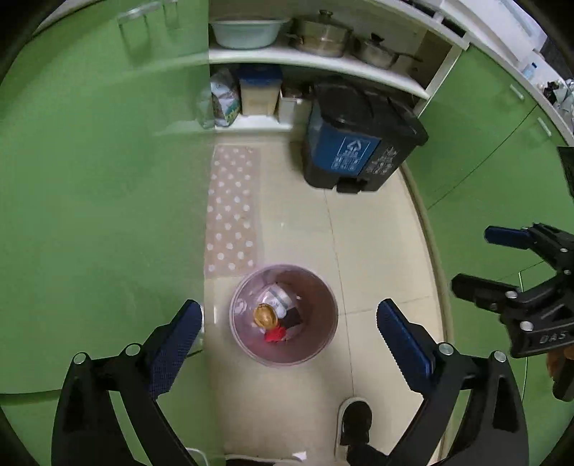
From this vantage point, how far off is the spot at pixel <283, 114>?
82.9 centimetres
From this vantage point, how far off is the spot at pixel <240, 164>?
87.7 centimetres
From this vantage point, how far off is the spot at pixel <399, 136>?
58.0 centimetres
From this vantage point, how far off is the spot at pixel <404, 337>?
8.5 centimetres
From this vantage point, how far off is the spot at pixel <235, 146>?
91.2 centimetres
